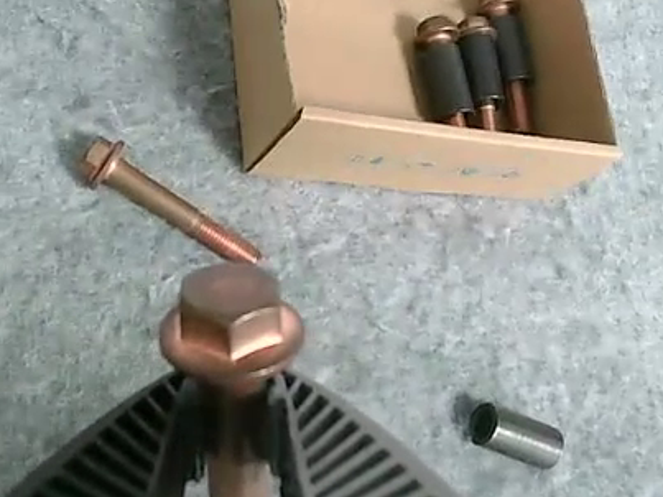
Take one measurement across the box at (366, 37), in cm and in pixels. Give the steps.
Physical size: about 16.0 cm
Endpoints: (234, 37), (589, 37)
Size in pixels = 589 - 234 = 355 px
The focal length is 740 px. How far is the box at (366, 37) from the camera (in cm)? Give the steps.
Depth = focal length * physical size / size in pixels = 740 * 16.0 / 355 = 33.4 cm
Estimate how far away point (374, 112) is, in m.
0.33
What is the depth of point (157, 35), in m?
0.30
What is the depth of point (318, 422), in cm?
10.5
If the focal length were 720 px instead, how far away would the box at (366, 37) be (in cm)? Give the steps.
Depth = focal length * physical size / size in pixels = 720 * 16.0 / 355 = 32.5 cm
